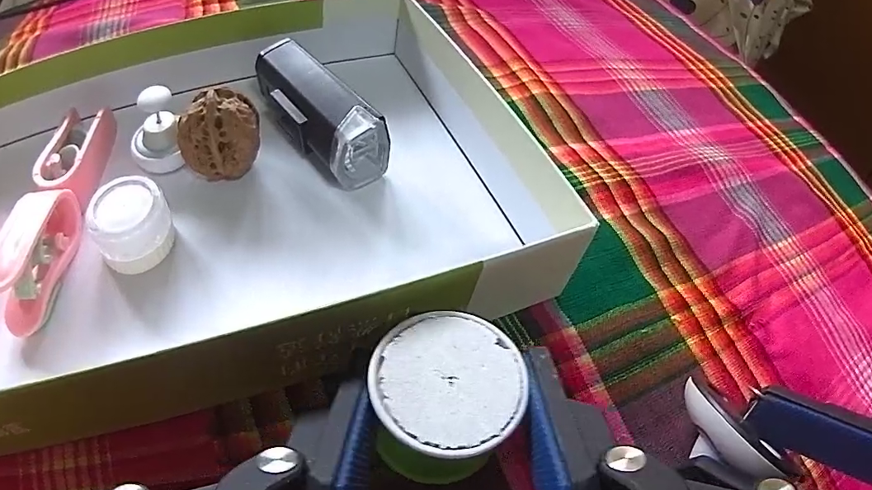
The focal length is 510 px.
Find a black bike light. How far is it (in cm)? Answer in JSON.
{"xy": [322, 114], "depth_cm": 15.9}
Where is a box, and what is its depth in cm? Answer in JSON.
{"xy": [534, 261], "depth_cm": 13.1}
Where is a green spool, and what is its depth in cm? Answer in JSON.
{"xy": [441, 420], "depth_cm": 9.6}
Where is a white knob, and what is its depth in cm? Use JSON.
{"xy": [157, 138], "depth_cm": 15.2}
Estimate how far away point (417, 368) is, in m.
0.104
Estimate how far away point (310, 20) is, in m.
0.199
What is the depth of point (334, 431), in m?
0.086
